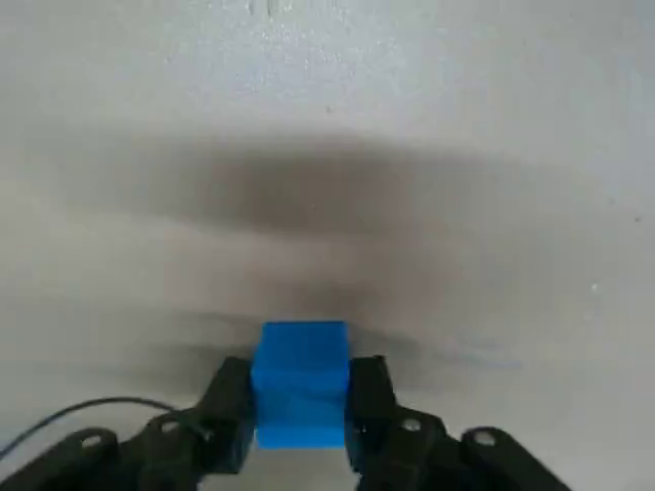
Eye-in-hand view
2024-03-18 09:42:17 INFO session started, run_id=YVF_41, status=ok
Query: What distance separates the spot at pixel 467,17 from the camera, in inches?
Result: ~5.2 inches
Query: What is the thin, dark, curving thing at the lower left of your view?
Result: A cable
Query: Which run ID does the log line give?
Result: The run ID is YVF_41.
Query: Which object lies further away from the lens, the small bright blue magnetic cube seen at 299,384 or the spot at pixel 328,474?
Result: the spot at pixel 328,474
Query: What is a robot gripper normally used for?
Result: It is used for grasping, holding and moving objects.
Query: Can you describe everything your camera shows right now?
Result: Two black gripper fingers at the bottom of the view are closed around a bright blue block. Behind them is a plain pale grey surface with soft shadows and a few small specks. A thin dark cable curves in from the left.
